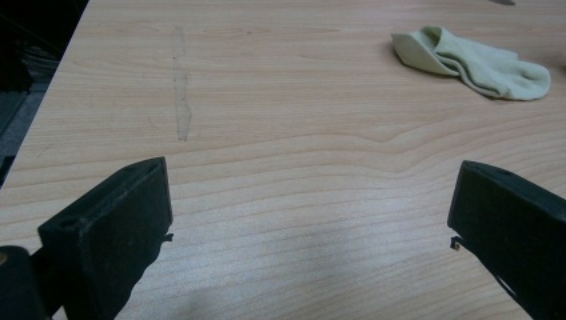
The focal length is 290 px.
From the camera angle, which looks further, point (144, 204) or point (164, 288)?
point (164, 288)

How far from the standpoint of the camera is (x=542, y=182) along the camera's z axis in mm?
174

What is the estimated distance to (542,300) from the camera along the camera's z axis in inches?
2.48

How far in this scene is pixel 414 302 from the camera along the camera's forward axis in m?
0.118

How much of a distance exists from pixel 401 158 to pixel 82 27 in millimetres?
281

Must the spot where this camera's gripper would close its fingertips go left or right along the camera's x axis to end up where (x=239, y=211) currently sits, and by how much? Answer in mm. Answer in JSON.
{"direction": "left", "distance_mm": 30}

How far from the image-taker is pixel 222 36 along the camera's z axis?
0.863 feet

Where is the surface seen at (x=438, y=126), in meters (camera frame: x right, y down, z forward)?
(0.109, -0.024, 0.203)

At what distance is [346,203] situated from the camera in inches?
5.84

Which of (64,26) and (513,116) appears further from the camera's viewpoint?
(64,26)

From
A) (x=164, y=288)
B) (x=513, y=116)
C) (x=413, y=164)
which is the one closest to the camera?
(x=164, y=288)

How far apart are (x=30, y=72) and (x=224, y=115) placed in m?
1.403

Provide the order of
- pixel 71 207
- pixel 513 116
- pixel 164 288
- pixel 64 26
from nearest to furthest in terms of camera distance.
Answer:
pixel 71 207 < pixel 164 288 < pixel 513 116 < pixel 64 26

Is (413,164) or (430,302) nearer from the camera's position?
(430,302)

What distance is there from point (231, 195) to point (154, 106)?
0.289 ft

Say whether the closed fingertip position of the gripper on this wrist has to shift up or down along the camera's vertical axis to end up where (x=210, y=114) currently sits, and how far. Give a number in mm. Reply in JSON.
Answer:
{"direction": "up", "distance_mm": 37}

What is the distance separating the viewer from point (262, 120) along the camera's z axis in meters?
0.187

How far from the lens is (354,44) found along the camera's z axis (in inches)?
11.01

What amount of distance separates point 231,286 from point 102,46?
222 millimetres

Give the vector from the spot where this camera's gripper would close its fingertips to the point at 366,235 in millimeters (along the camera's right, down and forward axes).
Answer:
(30, 28, 23)

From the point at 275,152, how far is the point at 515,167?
15.2 cm

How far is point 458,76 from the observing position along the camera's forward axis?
25.6cm

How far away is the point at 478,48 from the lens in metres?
0.274

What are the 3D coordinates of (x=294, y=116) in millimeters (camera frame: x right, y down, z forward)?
(7, -29, 192)

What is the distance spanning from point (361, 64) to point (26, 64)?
1430mm

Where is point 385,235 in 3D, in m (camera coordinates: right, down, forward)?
(0.048, 0.036, 0.137)

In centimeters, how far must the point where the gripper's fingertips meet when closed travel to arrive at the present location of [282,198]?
3.6
